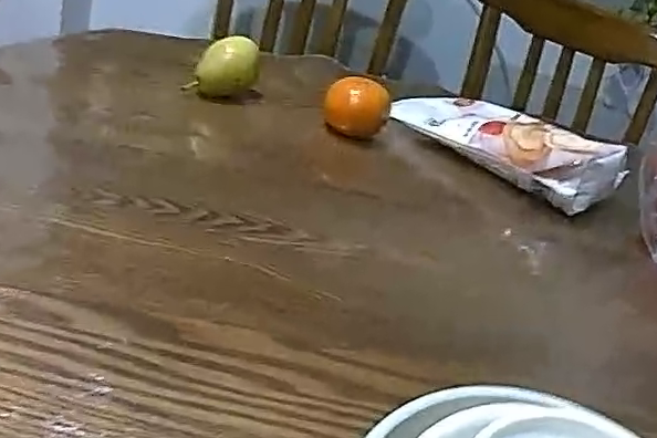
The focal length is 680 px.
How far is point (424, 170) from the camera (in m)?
0.58
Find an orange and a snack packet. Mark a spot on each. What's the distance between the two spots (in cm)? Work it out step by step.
Orange: at (355, 107), depth ≈ 57.5 cm
Snack packet: at (552, 162), depth ≈ 57.1 cm
Gap in the image plane ≈ 17.8 cm
Depth gap = 57.5 - 57.1 = 0.4 cm
Total distance = sqrt(gap in the image plane^2 + depth gap^2) = sqrt(17.8^2 + 0.4^2) = 17.8 cm
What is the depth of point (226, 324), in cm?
34.8
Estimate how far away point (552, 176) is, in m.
0.57
